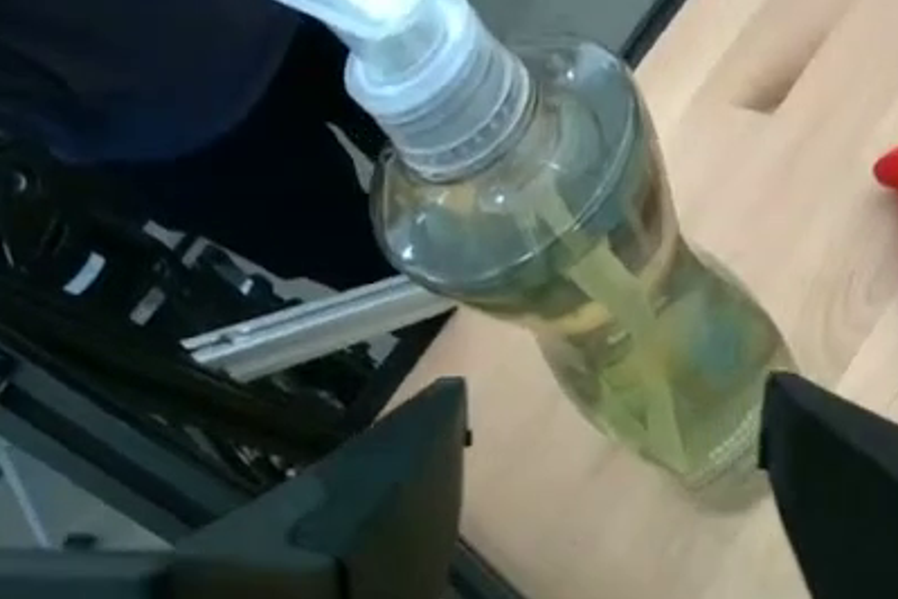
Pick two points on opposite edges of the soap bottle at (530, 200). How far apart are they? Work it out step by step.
True size ≈ 5.7 cm
Edges: (456, 300), (629, 69)
Size in the image = √((629 - 456)² + (300 - 69)²) = 289 px
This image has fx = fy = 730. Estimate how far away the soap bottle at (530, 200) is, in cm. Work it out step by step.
Depth = focal length · true size / size in the image = 730 · 5.7 / 289 = 14.4 cm
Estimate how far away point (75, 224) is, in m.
0.48
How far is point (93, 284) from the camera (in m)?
0.48
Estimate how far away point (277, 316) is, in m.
0.34
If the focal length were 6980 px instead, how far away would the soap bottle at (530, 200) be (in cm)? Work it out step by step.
Depth = focal length · true size / size in the image = 6980 · 5.7 / 289 = 137.7 cm
